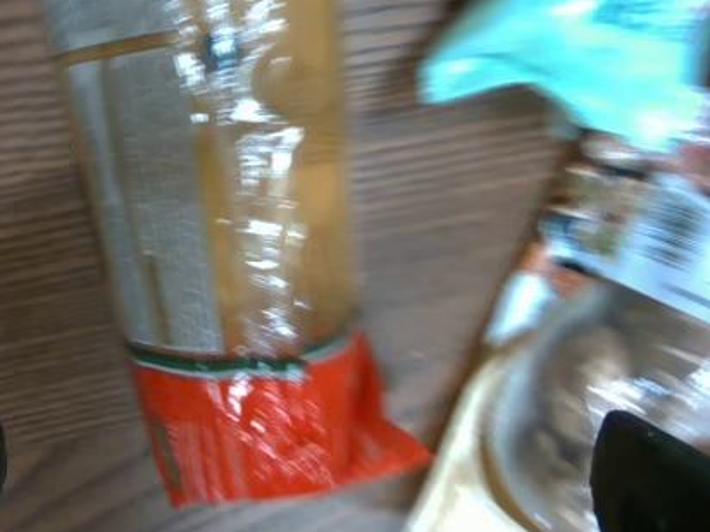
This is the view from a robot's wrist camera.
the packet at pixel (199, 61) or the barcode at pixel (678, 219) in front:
The packet
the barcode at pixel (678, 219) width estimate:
1.5 centimeters
